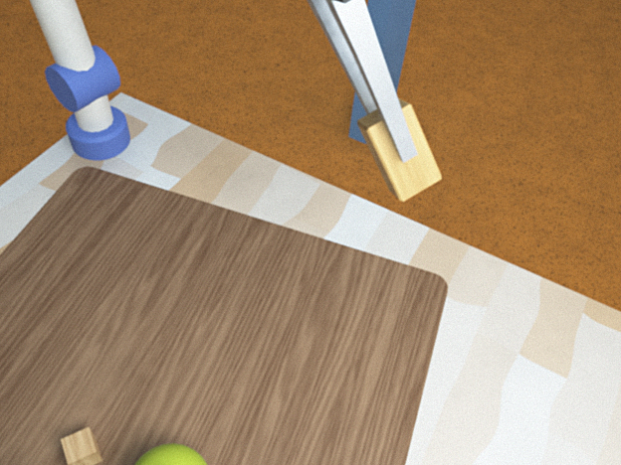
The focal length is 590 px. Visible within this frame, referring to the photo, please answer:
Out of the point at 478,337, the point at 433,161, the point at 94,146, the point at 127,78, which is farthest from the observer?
the point at 127,78

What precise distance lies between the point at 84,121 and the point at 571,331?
567mm

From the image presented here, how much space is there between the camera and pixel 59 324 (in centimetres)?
55.7

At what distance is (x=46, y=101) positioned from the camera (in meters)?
1.827

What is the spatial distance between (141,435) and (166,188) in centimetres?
28.7

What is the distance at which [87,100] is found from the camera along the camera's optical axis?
0.633m

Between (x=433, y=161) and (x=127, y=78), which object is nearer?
(x=433, y=161)

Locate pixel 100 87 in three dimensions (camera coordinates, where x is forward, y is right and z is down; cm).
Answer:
(63.5, -22.6, -15.5)

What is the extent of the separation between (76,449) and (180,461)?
0.313 feet

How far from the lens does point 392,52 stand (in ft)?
5.324

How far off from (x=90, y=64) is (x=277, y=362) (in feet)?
1.204

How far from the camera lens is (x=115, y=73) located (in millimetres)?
643

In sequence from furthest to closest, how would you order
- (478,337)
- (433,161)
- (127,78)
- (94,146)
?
(127,78), (94,146), (478,337), (433,161)

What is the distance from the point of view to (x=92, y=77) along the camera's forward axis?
624 millimetres

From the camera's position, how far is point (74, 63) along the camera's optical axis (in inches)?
24.02

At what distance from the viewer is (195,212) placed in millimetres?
655

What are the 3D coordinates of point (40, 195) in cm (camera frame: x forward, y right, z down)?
(65.8, -30.1, -4.1)

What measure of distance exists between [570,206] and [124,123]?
4.504ft

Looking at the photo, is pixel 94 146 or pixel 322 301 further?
pixel 94 146

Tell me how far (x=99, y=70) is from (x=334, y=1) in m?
0.404

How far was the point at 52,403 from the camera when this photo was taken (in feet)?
1.667

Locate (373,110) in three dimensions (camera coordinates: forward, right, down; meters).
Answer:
(0.385, 0.041, -0.080)
